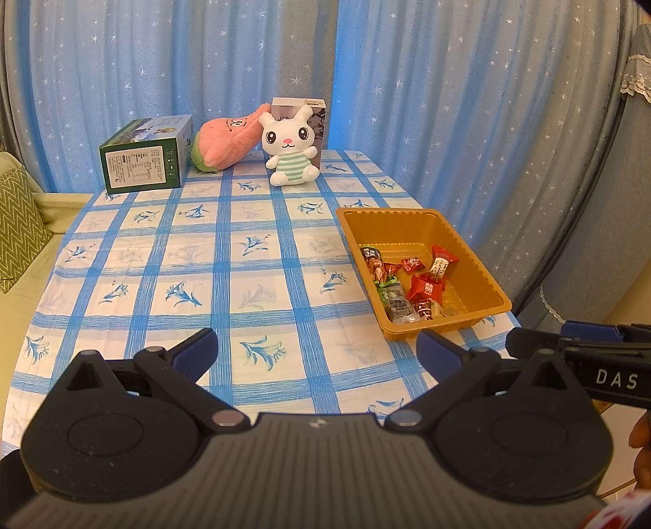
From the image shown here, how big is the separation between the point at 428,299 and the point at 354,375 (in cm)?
17.0

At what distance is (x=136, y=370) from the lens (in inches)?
3.11

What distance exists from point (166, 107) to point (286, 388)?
0.99 m

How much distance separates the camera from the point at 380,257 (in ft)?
1.73

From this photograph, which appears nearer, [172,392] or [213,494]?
[213,494]

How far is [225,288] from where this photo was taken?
0.45m

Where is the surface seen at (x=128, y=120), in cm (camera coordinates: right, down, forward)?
(-69.9, -50.6, 88.2)

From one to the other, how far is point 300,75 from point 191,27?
0.43 meters

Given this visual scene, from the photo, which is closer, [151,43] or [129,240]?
[129,240]

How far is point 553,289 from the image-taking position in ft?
3.45

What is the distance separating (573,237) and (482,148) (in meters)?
0.58

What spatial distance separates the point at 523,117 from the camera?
2.795ft

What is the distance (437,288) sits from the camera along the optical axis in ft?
1.52

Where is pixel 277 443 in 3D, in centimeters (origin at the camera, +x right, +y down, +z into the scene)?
(-0.8, 3.7, 5.2)

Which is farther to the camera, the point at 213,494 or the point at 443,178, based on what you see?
the point at 443,178

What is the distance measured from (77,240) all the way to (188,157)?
39.5 centimetres

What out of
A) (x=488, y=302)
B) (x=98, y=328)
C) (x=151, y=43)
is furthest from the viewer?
(x=151, y=43)

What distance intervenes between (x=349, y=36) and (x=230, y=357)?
95.0cm

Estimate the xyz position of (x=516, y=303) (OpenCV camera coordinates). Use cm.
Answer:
(106.2, 24.7, 135.9)

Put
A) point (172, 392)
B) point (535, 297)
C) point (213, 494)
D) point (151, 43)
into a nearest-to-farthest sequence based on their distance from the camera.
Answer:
point (213, 494) < point (172, 392) < point (151, 43) < point (535, 297)

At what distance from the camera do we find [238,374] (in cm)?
34.3

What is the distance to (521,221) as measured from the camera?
1.14 metres

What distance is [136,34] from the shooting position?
2.193 feet
